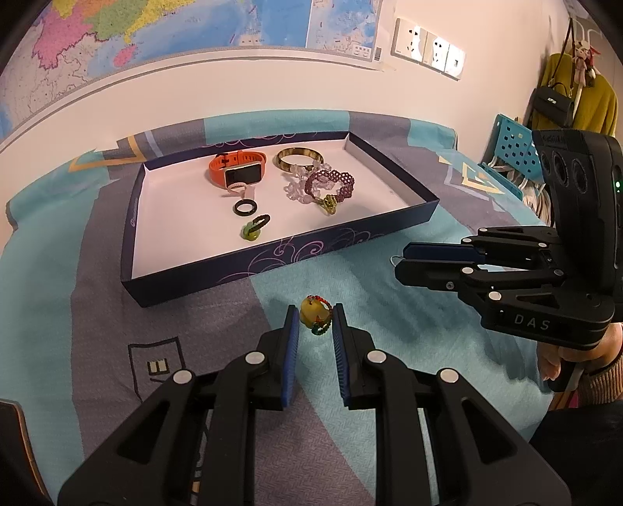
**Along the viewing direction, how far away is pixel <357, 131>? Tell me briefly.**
The range from the camera to pixel <357, 131> is 41.2 cm.

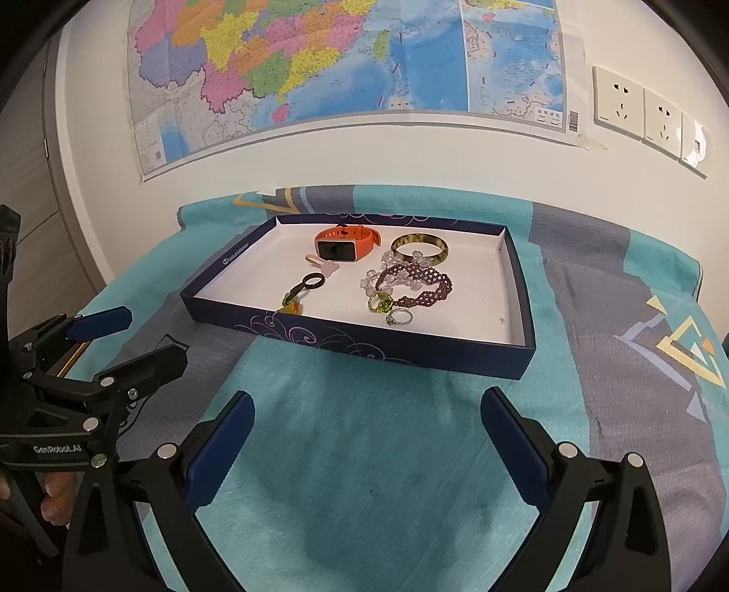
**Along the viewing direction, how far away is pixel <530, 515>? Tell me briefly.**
The range from the camera to pixel <530, 515> is 9.6 cm.

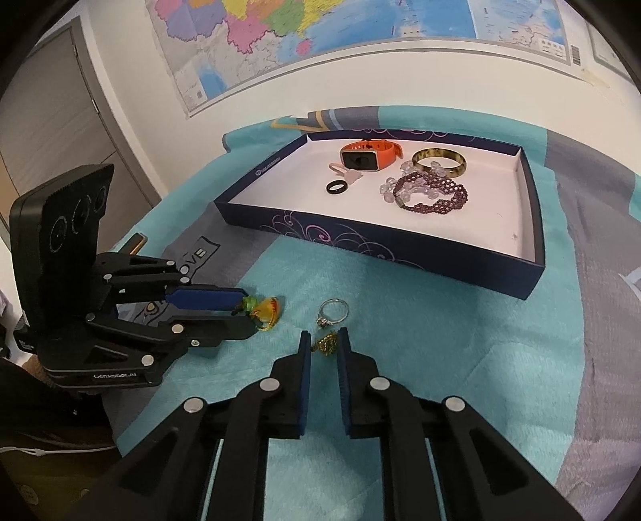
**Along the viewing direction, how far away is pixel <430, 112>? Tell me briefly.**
The range from the camera to pixel <430, 112> is 26.4 cm.

